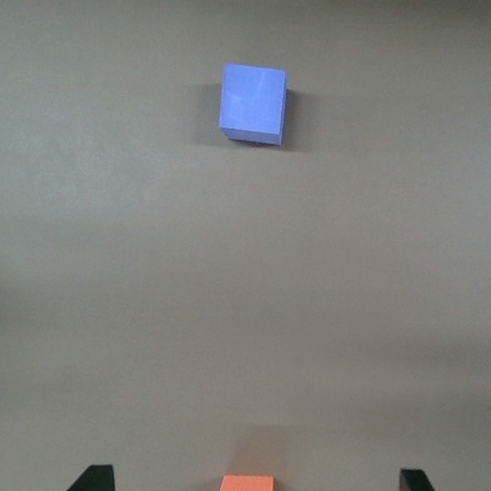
Operator: The purple block at pixel [254, 104] left of the gripper?
Robot: Yes.
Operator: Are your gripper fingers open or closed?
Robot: Open
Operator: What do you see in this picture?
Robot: A blue block sits on a plain grey surface, with an orange block partly in view at the bottom edge between two black gripper fingers.
Operator: To have my jaws aim straight at the purple block at pixel [254, 104], which way in my camera view: up or down?
Robot: up
Operator: If the hand keeps moving straight where it points, how far until the fingertips are level with the purple block at pixel [254, 104] in meters? No need to be exact. Just the number.
Robot: 0.33
